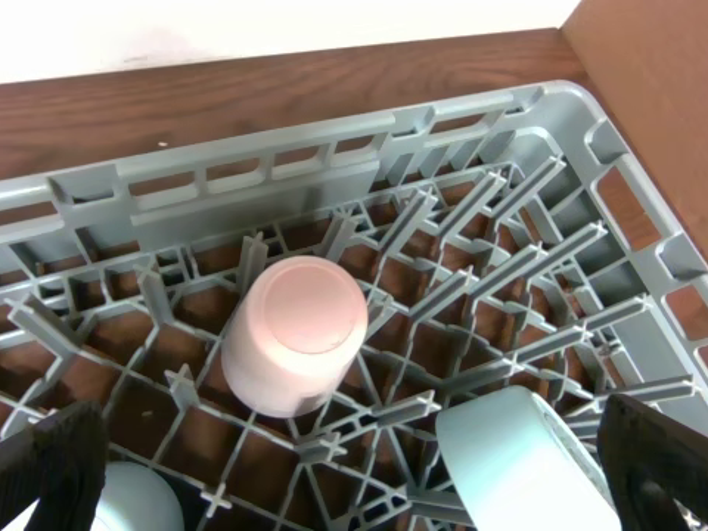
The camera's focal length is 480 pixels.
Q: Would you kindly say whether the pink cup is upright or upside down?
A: Upside down
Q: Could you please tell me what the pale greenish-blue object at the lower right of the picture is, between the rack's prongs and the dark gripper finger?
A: A cup or similar container
Q: How much distance lies between the spot at (174, 86) and the pinkish-white cup at pixel (294, 332), point to point, in millimeters?
A: 268
Q: Compare the spot at (542, 25) with the pinkish-white cup at pixel (294, 332): which one is closer to the camera?
A: pinkish-white cup at pixel (294, 332)
Q: What depth would a depth sensor at the camera report for the spot at (174, 86), in millimeters?
A: 381
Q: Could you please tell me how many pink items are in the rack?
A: One
